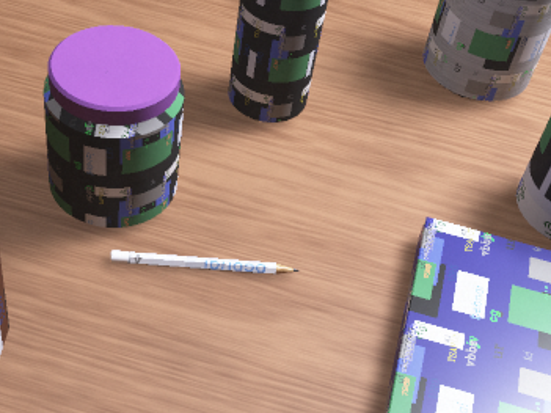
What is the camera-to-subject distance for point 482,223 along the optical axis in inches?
26.54

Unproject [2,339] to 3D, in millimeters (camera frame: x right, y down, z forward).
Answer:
(-159, 78, 548)

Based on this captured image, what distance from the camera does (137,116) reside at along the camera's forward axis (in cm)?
55.7

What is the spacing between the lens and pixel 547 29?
2.364 feet

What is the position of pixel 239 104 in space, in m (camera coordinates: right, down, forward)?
(-0.027, -0.075, 0.706)

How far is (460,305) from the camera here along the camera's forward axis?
59.3 cm

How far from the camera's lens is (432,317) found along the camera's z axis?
58.4 centimetres

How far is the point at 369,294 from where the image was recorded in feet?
2.027

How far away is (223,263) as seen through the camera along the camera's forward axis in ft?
1.999

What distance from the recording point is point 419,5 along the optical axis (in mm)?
843

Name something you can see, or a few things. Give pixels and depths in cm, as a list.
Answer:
- pencil [198, 263]: 60.7 cm
